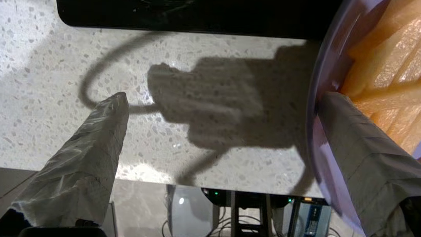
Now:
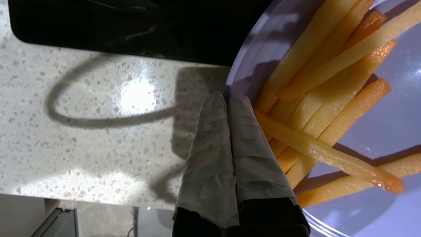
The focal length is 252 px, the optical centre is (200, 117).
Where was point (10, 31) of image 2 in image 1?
[57, 17]
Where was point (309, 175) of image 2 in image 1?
hidden
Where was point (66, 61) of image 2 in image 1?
[107, 42]
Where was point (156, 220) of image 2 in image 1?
[190, 213]
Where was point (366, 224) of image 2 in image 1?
out of view
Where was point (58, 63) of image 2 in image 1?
[99, 45]
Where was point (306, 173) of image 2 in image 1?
hidden
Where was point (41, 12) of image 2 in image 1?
out of view
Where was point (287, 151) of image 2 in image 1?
hidden
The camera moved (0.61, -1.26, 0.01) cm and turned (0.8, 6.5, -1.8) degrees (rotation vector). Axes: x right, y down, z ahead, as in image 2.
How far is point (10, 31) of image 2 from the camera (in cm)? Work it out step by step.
In image 1: (57, 17)
Lens distortion: small
Without the rotation = (57, 17) rotated by (-0.8, -6.5, 1.8) degrees = (21, 9)
Shift in y = 9 − 31 = -22 px
Pixels from centre = 9 − 117 = -108 px
Depth = (focal length × move down − pixels from centre × move ahead) / shift = (252 × (-1.26) − (-108) × 0.01) / (-22) = (-317.52 − (-1.08)) / (-22) = -316.44 / (-22) = 14.4 cm
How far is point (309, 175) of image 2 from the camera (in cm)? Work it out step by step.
In image 1: hidden, so can't triangulate
Estimated depth ≈ 15.3 cm
